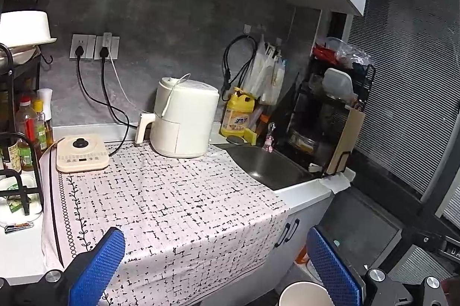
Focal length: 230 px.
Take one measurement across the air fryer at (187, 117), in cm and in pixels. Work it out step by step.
True size ≈ 21.3 cm
Edge pixels: (153, 110), (212, 123)
Size in the image = √((212 - 153)² + (123 - 110)²) = 60 px
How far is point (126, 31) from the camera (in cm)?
66.9
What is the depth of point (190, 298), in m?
0.588
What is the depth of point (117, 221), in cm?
47.6
